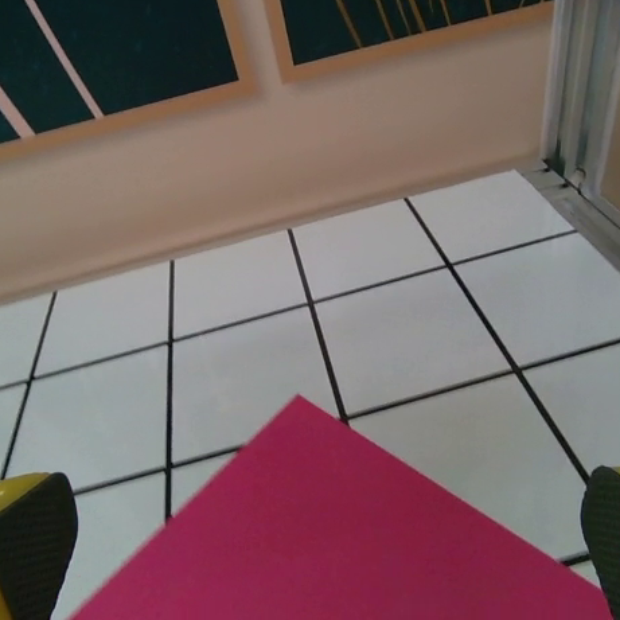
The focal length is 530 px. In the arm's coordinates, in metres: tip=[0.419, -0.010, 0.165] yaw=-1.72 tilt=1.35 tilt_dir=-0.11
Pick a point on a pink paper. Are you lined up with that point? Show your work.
Pink paper: at (315, 525)
Where the gripper would land if lowered straight down: below the image
Gap right in the image ≈ -0.034 m
Gap up in the image ≈ 0.079 m
Image right, in the arm's axes = (cos(yaw), sin(yaw)) = (cos(-1.72), sin(-1.72)) = (-0.149, -0.989)
Image up, in the arm's axes = (-sin(yaw), cos(yaw)) = (0.989, -0.149)
Move = gap right · image right + gap up · image up = -0.034 · (-0.149, -0.989) + 0.079 · (0.989, -0.149) = (0.083, 0.022) m
New position = tip + move = (0.419, -0.010) + (0.083, 0.022) = (0.502, 0.012) m
Distance to move = √(0.083² + 0.022²) = 0.086 m
Lined up (within 0.02 m)? 0.086 ≥ 0.02, so no
